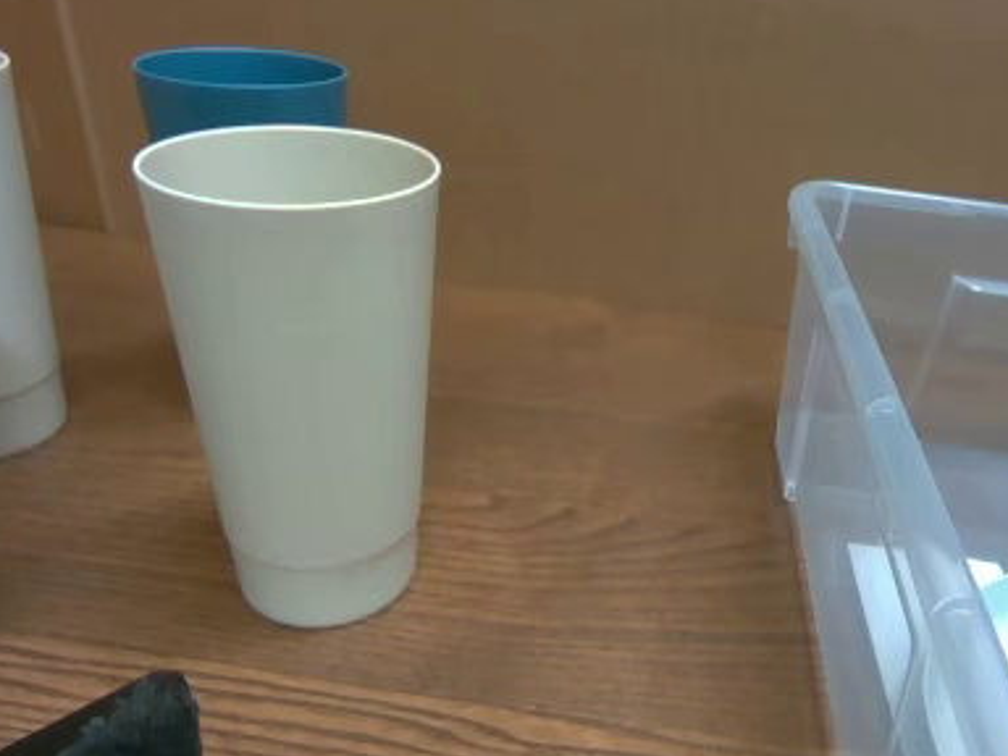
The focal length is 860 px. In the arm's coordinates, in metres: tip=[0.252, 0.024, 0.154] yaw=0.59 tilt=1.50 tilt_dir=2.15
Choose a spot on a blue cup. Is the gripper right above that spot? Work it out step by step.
Blue cup: at (208, 87)
Where the gripper would land: below the image
Gap right in the image ~ -0.169 m
Gap up in the image ~ 0.297 m
Image right, in the arm's axes = (cos(yaw), sin(yaw)) = (cos(0.59), sin(0.59)) = (0.831, 0.556)
Image up, in the arm's axes = (-sin(yaw), cos(yaw)) = (-0.556, 0.831)
Move = gap right * image right + gap up * image up = -0.169 * (0.831, 0.556) + 0.297 * (-0.556, 0.831) = (-0.306, 0.153) m
New position = tip + move = (0.252, 0.024) + (-0.306, 0.153) = (-0.054, 0.177) m
Length of the move = sqrt((-0.306)**2 + 0.153**2) = 0.342 m
Lined up (within 0.02 m)? 0.342 >= 0.02, so no
